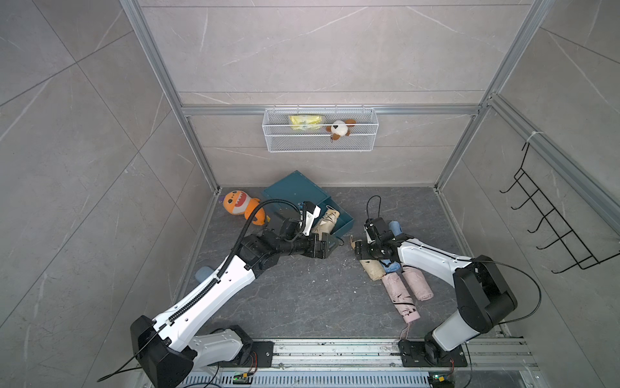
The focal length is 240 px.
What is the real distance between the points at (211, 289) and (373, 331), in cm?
59.7
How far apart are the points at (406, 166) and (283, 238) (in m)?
0.853
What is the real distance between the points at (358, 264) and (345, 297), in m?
0.145
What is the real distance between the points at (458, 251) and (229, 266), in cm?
94.1
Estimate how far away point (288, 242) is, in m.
0.561
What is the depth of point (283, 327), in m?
0.807
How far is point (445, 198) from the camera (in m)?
1.247
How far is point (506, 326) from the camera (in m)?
0.849
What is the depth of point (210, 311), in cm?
44.1
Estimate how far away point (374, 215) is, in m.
1.129
